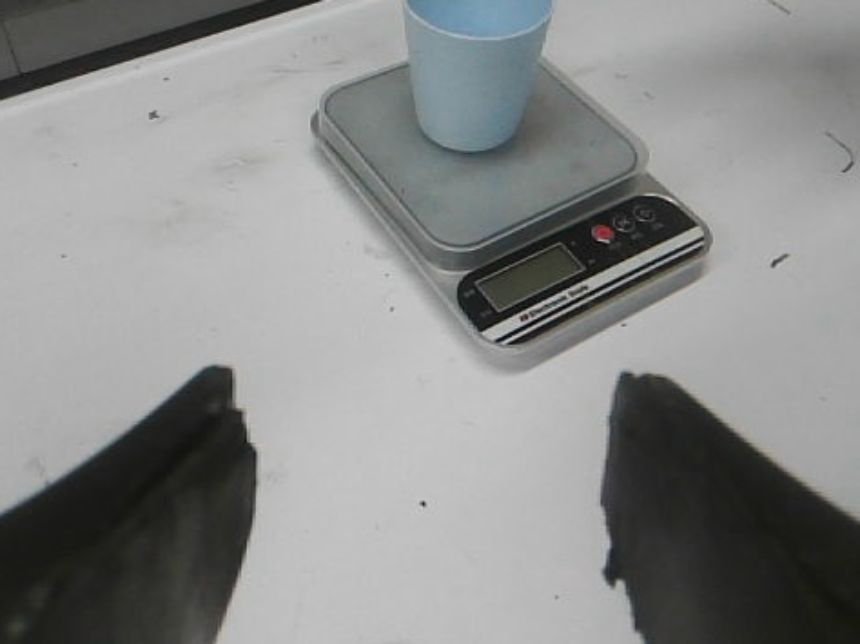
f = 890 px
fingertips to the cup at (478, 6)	38.0 centimetres
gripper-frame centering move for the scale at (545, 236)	right 5.9 centimetres and down 9.1 centimetres
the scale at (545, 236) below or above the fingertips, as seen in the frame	above
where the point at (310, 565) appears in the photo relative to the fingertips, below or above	below
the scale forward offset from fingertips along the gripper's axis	33.0 centimetres
